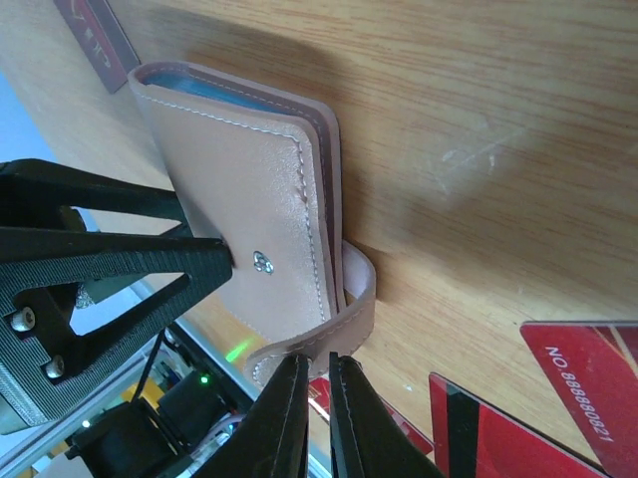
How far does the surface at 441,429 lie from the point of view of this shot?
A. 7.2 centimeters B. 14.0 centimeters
B
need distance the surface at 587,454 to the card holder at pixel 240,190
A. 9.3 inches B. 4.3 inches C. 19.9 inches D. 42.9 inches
B
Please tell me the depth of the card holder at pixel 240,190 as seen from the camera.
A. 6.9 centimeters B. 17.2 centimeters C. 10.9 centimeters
C
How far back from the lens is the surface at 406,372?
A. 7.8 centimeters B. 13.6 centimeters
B
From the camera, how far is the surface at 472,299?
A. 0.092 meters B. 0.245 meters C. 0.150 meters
A
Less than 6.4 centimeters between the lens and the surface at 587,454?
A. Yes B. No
B
